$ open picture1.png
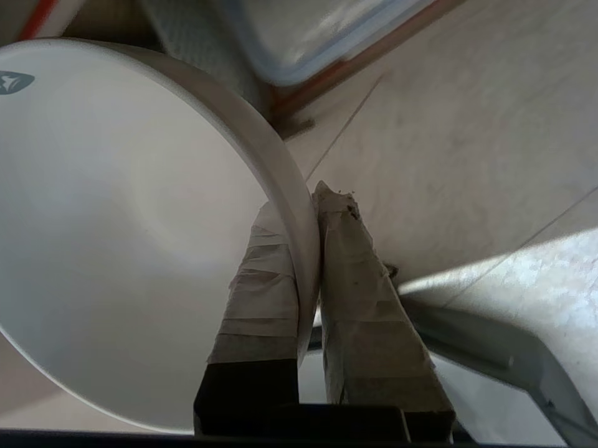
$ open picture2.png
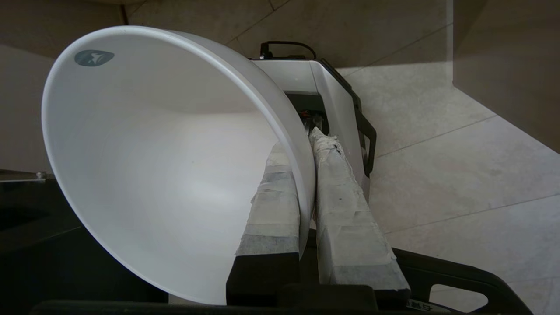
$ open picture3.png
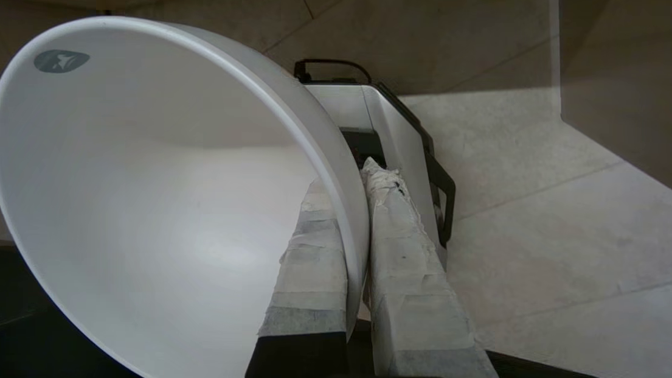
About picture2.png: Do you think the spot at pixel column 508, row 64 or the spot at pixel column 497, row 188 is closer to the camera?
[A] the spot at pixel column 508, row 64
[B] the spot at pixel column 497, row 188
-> A
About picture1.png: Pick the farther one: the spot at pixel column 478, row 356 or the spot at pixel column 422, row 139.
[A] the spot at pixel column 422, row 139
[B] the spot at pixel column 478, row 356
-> A
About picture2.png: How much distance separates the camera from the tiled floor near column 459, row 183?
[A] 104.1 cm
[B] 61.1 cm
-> A
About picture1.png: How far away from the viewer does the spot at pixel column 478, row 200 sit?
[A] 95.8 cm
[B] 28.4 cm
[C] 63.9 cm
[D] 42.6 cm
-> C
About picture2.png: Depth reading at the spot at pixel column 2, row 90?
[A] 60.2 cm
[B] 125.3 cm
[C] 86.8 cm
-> C
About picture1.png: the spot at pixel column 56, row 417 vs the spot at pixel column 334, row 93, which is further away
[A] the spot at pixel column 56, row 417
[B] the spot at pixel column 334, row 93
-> A
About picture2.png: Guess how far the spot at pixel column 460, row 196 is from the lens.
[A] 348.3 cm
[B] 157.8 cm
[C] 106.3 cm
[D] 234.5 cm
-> C
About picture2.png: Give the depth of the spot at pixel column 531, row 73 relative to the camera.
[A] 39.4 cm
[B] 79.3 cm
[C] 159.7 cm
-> A
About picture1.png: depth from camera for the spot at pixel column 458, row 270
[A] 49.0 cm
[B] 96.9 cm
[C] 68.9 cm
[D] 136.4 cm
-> C
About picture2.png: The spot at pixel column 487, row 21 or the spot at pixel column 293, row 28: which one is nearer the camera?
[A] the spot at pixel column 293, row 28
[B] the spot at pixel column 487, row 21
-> B
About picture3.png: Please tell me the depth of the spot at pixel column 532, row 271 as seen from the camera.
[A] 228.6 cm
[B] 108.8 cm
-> B
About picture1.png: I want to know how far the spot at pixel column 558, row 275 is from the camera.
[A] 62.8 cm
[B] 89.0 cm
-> A
